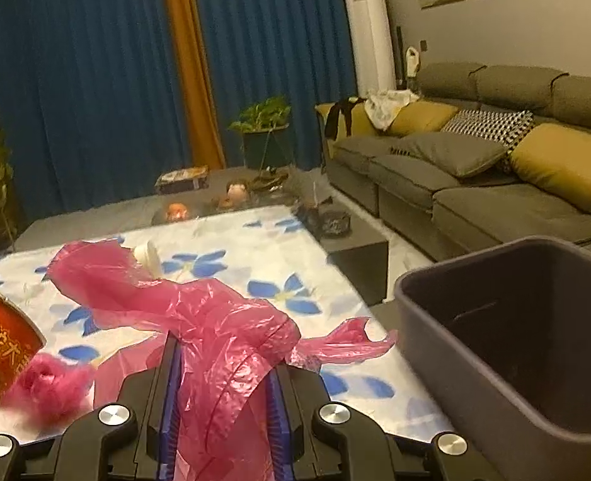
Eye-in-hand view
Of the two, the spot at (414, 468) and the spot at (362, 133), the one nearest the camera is the spot at (414, 468).
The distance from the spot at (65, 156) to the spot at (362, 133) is 243.6 centimetres.
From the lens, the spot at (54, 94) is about 265.1 centimetres away.
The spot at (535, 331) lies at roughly 37.4 centimetres from the camera.
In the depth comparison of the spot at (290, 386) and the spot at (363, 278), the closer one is the spot at (290, 386).
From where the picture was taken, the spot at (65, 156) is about 286.7 centimetres away.
